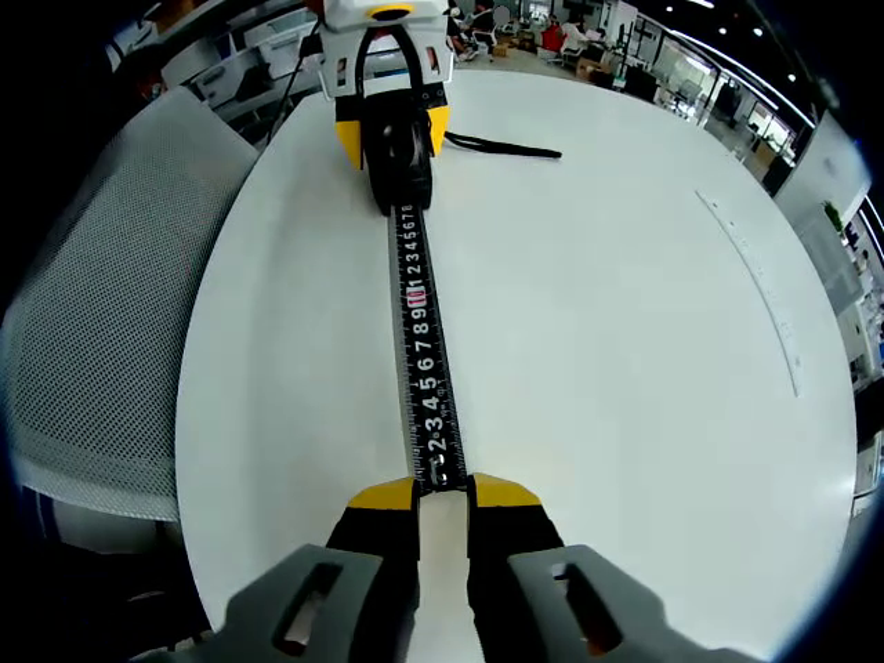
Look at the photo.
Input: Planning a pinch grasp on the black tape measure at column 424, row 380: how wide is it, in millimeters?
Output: 24 millimeters, roughly.
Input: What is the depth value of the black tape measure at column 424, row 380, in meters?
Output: I'd say 0.138 meters.
